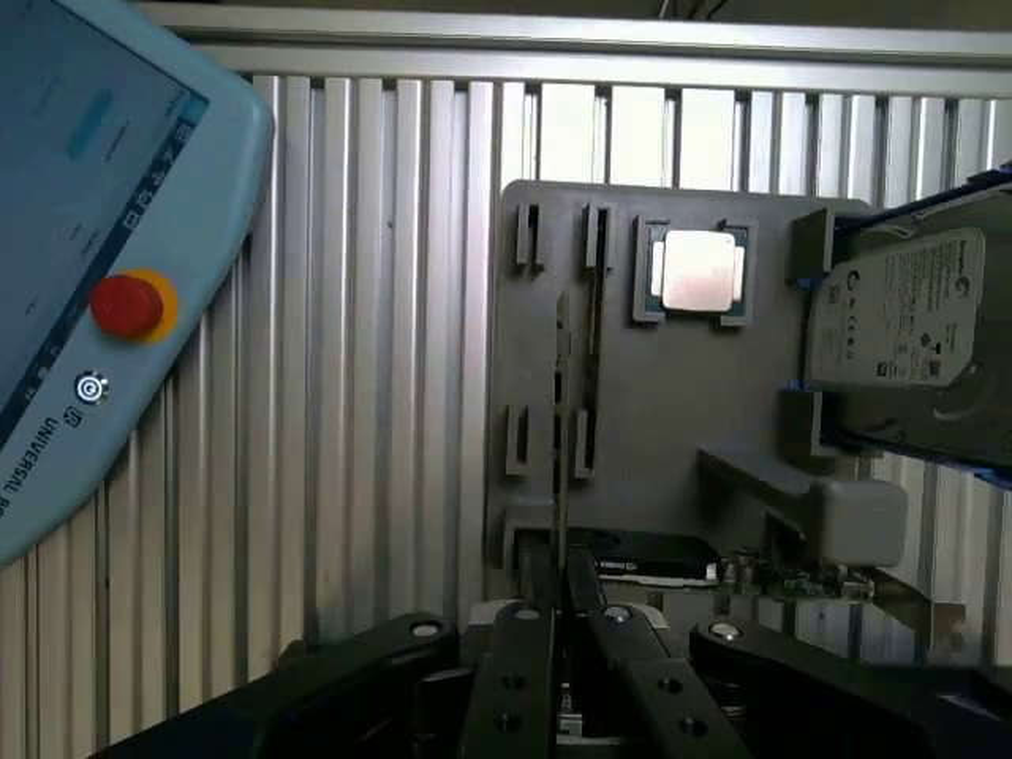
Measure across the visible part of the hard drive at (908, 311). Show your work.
Physical size ≈ 10.5 cm
Endpoints: (908, 207), (908, 453)
Size in pixels = 453 - 207 = 246 px
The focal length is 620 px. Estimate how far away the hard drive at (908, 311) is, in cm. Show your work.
Depth = focal length × physical size / size in pixels = 620 × 10.5 / 246 = 26.5 cm
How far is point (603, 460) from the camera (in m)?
0.347
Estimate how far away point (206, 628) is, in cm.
35.3
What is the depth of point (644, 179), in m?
0.350
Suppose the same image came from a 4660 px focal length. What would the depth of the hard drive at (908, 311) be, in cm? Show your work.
Depth = focal length × physical size / size in pixels = 4660 × 10.5 / 246 = 198.9 cm
